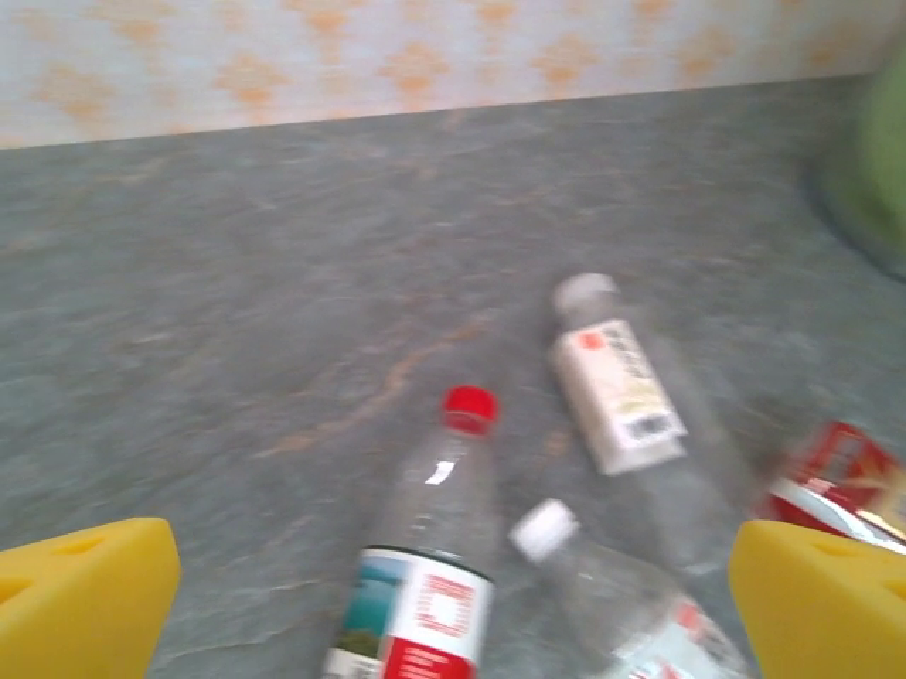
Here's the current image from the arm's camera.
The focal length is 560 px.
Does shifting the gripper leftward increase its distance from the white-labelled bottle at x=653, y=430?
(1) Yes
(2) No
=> (1) Yes
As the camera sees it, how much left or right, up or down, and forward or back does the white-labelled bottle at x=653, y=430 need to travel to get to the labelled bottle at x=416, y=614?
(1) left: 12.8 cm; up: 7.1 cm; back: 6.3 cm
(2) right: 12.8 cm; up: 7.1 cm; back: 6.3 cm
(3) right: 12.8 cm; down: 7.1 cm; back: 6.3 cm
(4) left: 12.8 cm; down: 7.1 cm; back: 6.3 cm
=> (4) left: 12.8 cm; down: 7.1 cm; back: 6.3 cm
